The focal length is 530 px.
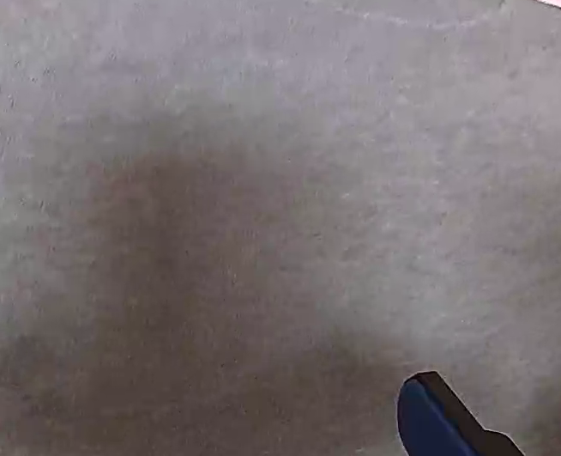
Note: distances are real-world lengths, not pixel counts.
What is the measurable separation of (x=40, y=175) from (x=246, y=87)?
0.302ft

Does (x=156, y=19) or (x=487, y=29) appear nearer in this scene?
(x=156, y=19)

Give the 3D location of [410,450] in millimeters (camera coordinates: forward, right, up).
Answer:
(108, 31, -49)

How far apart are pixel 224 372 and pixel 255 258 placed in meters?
0.040

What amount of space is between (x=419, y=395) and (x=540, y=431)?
92 mm

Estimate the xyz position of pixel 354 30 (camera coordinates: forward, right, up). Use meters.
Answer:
(0.250, 0.040, 0.097)

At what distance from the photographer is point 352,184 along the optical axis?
0.199m

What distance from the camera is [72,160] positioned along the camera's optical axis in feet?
0.605

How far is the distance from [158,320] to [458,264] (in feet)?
0.356

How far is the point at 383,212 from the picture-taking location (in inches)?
7.66

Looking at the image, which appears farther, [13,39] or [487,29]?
[487,29]

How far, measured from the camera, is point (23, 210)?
0.171 meters

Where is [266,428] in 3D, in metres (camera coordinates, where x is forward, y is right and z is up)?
(0.151, -0.003, -0.060)

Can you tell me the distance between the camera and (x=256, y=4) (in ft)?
0.818

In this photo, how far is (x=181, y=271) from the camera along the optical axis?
0.561 ft

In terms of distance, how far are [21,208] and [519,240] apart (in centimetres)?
19.0

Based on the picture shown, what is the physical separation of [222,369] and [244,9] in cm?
17.4

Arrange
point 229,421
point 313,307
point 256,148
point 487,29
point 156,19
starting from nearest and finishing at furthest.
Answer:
1. point 229,421
2. point 313,307
3. point 256,148
4. point 156,19
5. point 487,29

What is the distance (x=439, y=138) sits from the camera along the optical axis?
8.58 inches

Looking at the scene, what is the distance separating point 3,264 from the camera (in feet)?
0.527

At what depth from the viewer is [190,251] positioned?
17.5 centimetres

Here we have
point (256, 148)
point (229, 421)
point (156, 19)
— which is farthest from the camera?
point (156, 19)

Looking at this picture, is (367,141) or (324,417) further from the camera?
(367,141)
